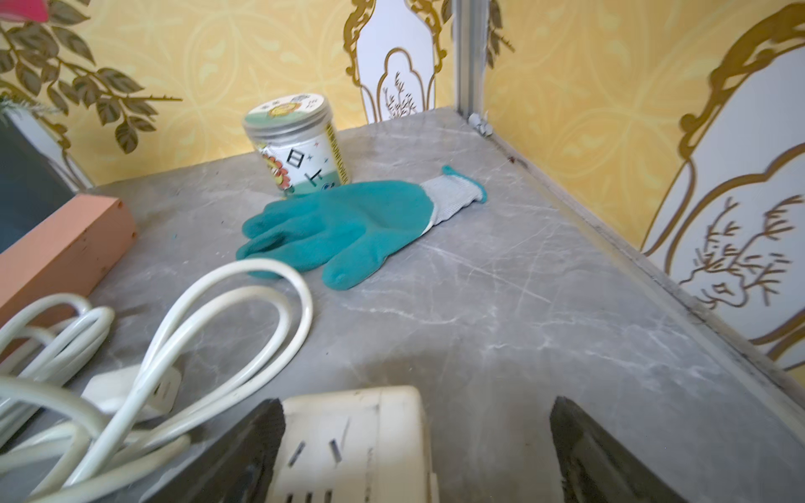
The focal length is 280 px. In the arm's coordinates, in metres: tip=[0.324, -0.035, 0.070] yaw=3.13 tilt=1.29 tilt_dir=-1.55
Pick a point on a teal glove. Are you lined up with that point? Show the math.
Teal glove: pixel (349, 227)
Spot straight below the gripper: (414, 425)
Error right in the image ≈ -0.061 m
Error up in the image ≈ 0.161 m
Image right, in the arm's axes = (cos(yaw), sin(yaw)) = (cos(3.13), sin(3.13)) = (-1.000, 0.012)
Image up, in the arm's axes = (-sin(yaw), cos(yaw)) = (-0.012, -1.000)
Move = error right · image right + error up · image up = -0.061 · (-1.000, 0.012) + 0.161 · (-0.012, -1.000) = (0.059, -0.162) m
Goal = tip + move = (0.324, -0.035) + (0.059, -0.162) = (0.383, -0.197) m
Length of the move = √(0.059² + (-0.162)²) = 0.172 m
Lined up (within 0.02 m)? 0.172 ≥ 0.02, so no
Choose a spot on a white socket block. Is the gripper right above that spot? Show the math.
White socket block: pixel (353, 439)
Spot straight below the gripper: (414, 425)
Error right in the image ≈ -0.022 m
Error up in the image ≈ -0.003 m
Image right, in the arm's axes = (cos(yaw), sin(yaw)) = (cos(3.13), sin(3.13)) = (-1.000, 0.012)
Image up, in the arm's axes = (-sin(yaw), cos(yaw)) = (-0.012, -1.000)
Move = error right · image right + error up · image up = -0.022 · (-1.000, 0.012) + (-0.003) · (-0.012, -1.000) = (0.022, 0.003) m
Goal = tip + move = (0.324, -0.035) + (0.022, 0.003) = (0.346, -0.032) m
Length of the move = √(0.022² + 0.003²) = 0.022 m
Lined up (within 0.02 m)? 0.022 ≥ 0.02, so no
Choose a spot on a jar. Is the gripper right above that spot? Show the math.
Jar: pixel (296, 143)
Spot straight below the gripper: (414, 425)
Error right in the image ≈ -0.108 m
Error up in the image ≈ 0.223 m
Image right, in the arm's axes = (cos(yaw), sin(yaw)) = (cos(3.13), sin(3.13)) = (-1.000, 0.012)
Image up, in the arm's axes = (-sin(yaw), cos(yaw)) = (-0.012, -1.000)
Move = error right · image right + error up · image up = -0.108 · (-1.000, 0.012) + 0.223 · (-0.012, -1.000) = (0.105, -0.224) m
Goal = tip + move = (0.324, -0.035) + (0.105, -0.224) = (0.429, -0.259) m
Length of the move = √(0.105² + (-0.224)²) = 0.247 m
Lined up (within 0.02 m)? 0.247 ≥ 0.02, so no
